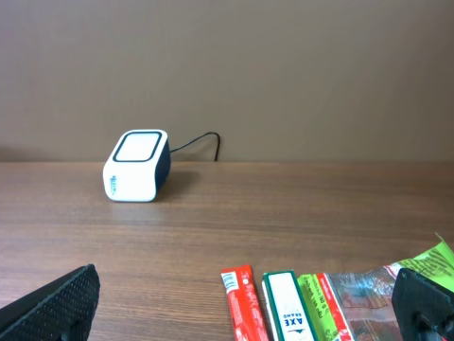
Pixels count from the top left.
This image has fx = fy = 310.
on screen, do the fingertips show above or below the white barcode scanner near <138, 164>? The fingertips appear below the white barcode scanner near <138, 164> in the image.
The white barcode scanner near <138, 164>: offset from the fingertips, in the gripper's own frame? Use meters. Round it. The gripper should go 0.18 m to the left, 0.13 m down and 0.38 m forward.
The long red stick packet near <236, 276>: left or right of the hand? Hmm, left.
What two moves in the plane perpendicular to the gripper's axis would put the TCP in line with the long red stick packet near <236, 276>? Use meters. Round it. The in-plane displacement from the gripper axis to the long red stick packet near <236, 276> amounts to 0.01 m to the left and 0.18 m down.
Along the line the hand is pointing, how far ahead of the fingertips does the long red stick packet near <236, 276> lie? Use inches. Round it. Approx. 7 in.
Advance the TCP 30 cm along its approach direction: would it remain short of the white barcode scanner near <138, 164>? Yep.
